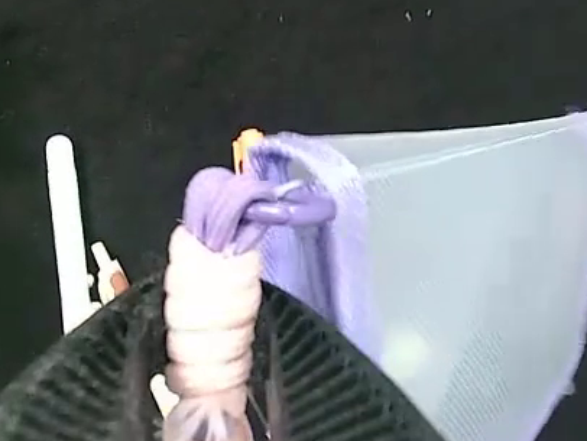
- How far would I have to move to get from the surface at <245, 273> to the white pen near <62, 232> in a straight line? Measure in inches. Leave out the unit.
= 7.2
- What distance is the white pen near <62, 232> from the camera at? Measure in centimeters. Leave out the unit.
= 27.8
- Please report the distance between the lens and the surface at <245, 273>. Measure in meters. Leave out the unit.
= 0.120
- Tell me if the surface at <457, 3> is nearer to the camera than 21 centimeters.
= No.
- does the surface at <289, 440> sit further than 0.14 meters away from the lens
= No.
